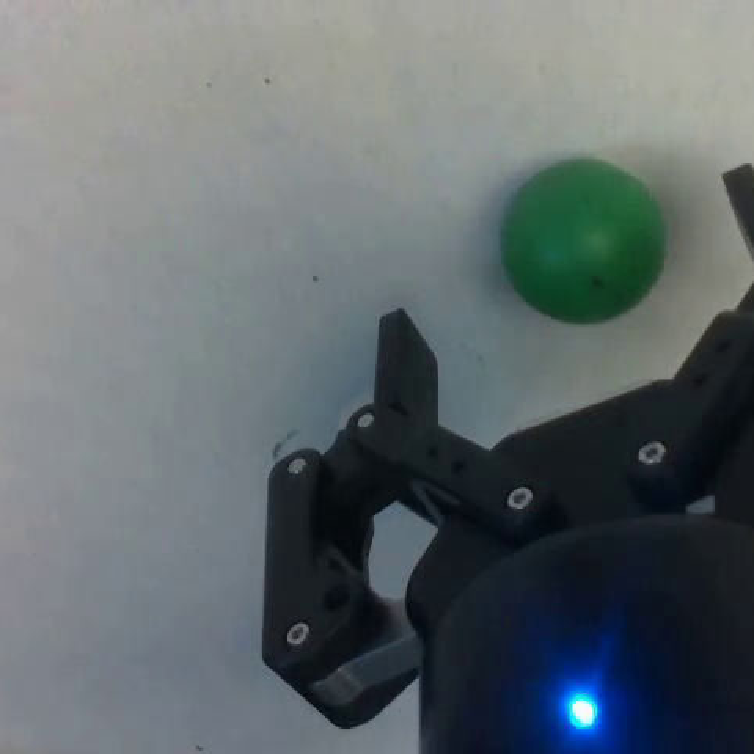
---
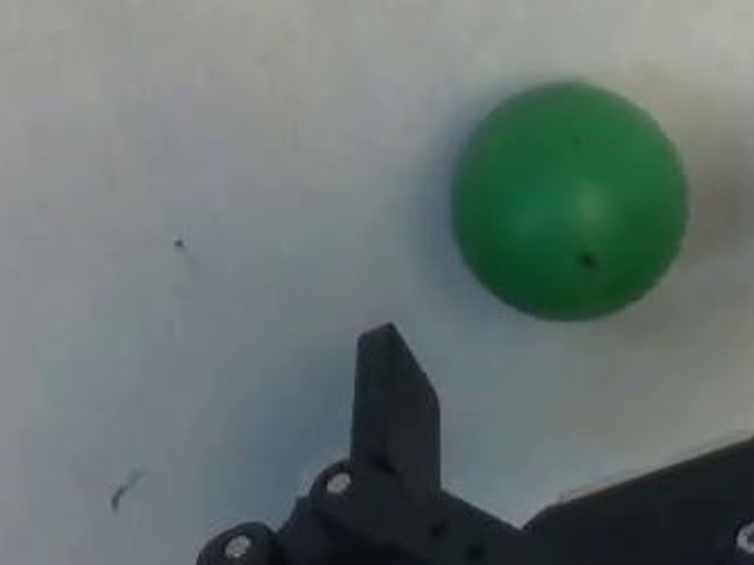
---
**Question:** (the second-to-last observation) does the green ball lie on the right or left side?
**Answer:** right

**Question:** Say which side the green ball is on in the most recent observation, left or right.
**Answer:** right

